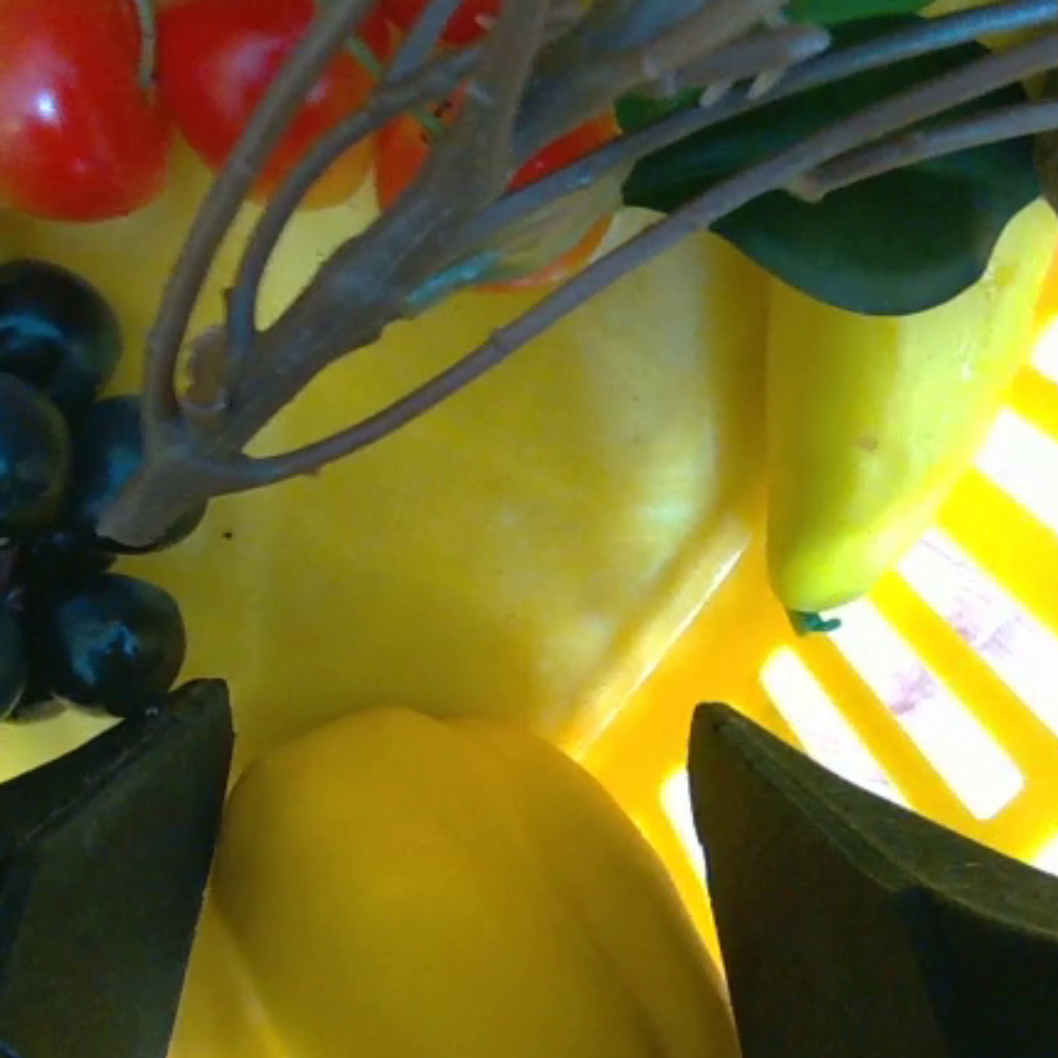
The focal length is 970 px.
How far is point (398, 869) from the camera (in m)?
0.119
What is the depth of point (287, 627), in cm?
15.4
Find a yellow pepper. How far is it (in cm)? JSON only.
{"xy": [452, 975], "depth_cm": 11.0}
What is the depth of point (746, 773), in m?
0.116
